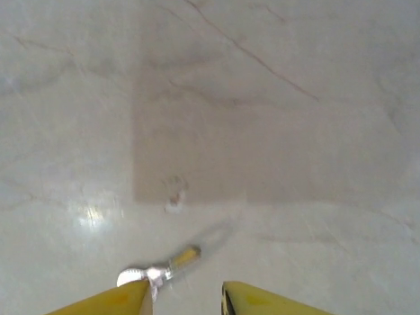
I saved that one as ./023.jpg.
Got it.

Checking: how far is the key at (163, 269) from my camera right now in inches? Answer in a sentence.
The key at (163, 269) lies at roughly 5.0 inches from the camera.
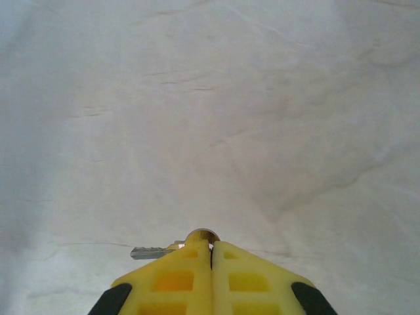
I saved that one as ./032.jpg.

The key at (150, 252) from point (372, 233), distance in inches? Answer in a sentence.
A straight line from the key at (150, 252) to point (372, 233) would be 4.4 inches long.
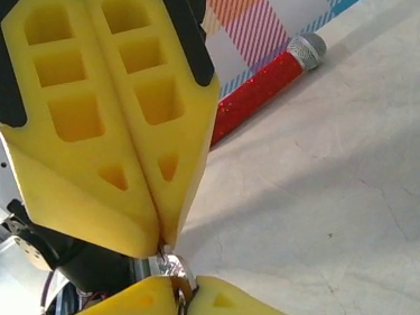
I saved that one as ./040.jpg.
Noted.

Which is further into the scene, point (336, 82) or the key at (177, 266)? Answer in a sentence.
In terms of distance to the camera, between point (336, 82) and the key at (177, 266) the larger belongs to point (336, 82).
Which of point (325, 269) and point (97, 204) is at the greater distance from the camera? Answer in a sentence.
Between point (325, 269) and point (97, 204), the more distant from the lens is point (325, 269).
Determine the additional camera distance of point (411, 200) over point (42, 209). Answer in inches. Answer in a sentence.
The depth gap between point (42, 209) and the farther point (411, 200) is 10.5 inches.
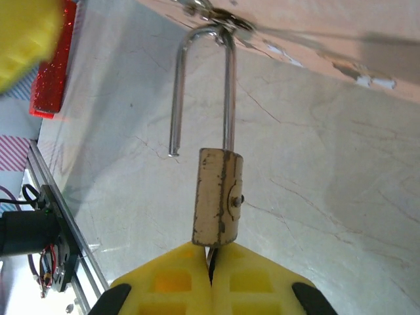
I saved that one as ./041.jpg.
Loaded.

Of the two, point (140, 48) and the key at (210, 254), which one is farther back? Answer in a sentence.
Of point (140, 48) and the key at (210, 254), the more remote from the camera is point (140, 48).
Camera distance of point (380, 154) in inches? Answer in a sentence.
The z-distance from the camera to point (380, 154) is 4.2 inches.
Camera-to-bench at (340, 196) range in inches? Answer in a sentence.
The bench at (340, 196) appears at a camera distance of 4.5 inches.
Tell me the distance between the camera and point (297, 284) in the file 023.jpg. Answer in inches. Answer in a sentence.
Point (297, 284) in the file 023.jpg has a depth from the camera of 5.2 inches.
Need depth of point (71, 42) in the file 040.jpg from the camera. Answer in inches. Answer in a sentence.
Measured from the camera, point (71, 42) in the file 040.jpg is 3.8 inches away.
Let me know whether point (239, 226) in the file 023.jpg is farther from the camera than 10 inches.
no
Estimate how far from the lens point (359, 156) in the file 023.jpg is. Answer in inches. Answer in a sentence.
The z-distance from the camera to point (359, 156) in the file 023.jpg is 4.6 inches.
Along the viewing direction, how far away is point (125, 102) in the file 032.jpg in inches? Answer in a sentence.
The camera sees point (125, 102) in the file 032.jpg at a depth of 5.4 inches.
